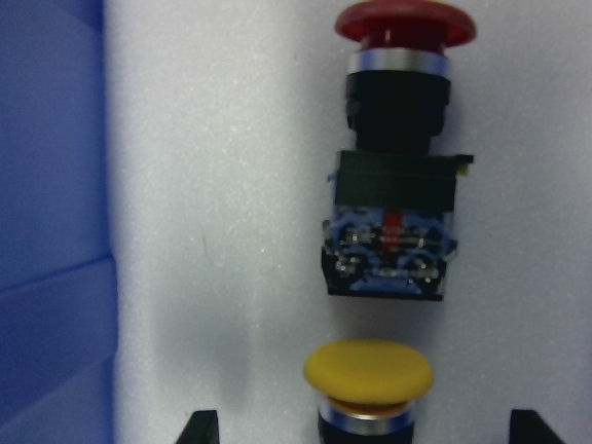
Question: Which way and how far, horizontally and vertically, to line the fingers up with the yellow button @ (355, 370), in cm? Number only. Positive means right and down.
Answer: (-0.5, -2.3)

